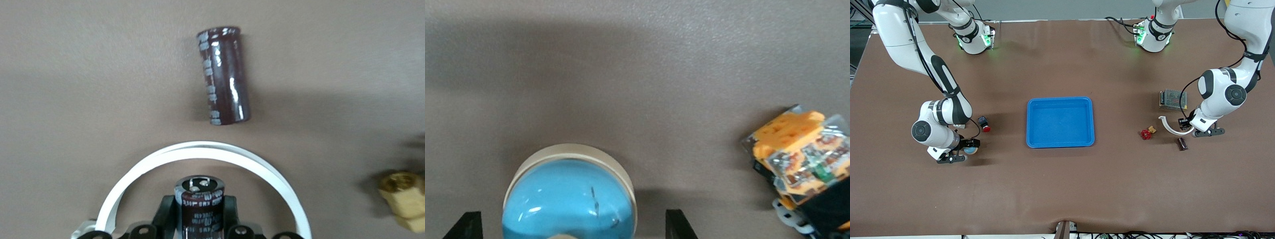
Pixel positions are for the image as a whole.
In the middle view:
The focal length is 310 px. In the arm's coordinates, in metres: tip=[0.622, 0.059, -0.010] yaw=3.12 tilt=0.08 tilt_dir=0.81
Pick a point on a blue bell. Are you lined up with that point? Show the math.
Blue bell: at (570, 218)
Where the gripper would land: (573, 215)
Gap right in the picture ≈ 0.004 m
Gap up in the picture ≈ 0.022 m
Picture right, in the arm's axes = (cos(yaw), sin(yaw)) = (cos(3.12), sin(3.12)) = (-1.000, 0.022)
Picture up, in the arm's axes = (-sin(yaw), cos(yaw)) = (-0.022, -1.000)
Move = gap right · picture right + gap up · picture up = 0.004 · (-1.000, 0.022) + 0.022 · (-0.022, -1.000) = (-0.004, -0.022) m
New position = tip + move = (0.622, 0.059) + (-0.004, -0.022) = (0.618, 0.037) m
Distance to move = √((-0.004)² + (-0.022)²) = 0.022 m
Lined up (within 0.02 m)? 0.022 ≥ 0.02, so no
